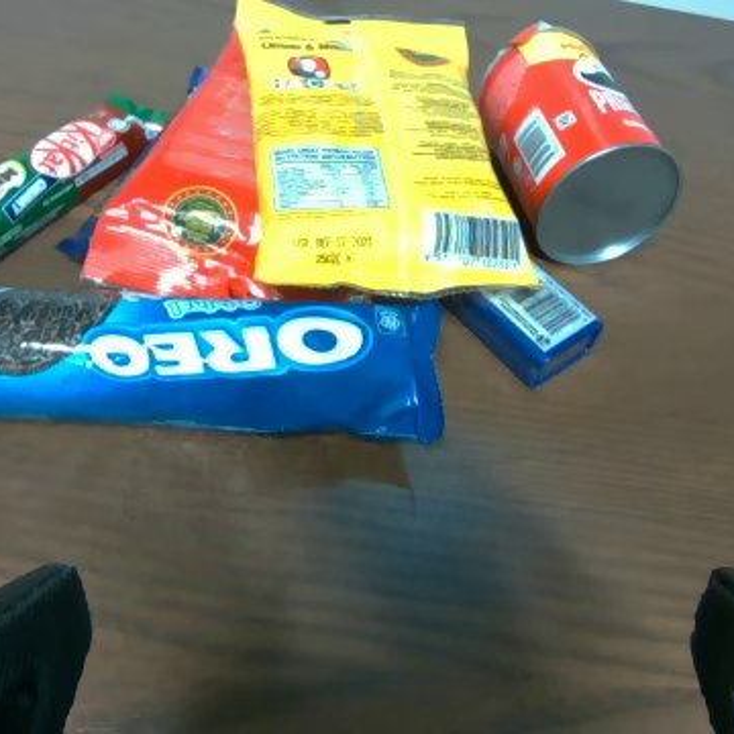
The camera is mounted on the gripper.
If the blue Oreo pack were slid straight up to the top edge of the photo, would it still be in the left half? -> yes
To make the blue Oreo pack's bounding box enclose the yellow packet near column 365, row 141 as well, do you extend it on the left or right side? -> right
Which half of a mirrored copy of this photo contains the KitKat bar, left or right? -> right
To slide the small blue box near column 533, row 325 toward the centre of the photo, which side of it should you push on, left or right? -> right
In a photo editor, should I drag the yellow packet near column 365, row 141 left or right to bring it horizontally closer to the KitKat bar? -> left
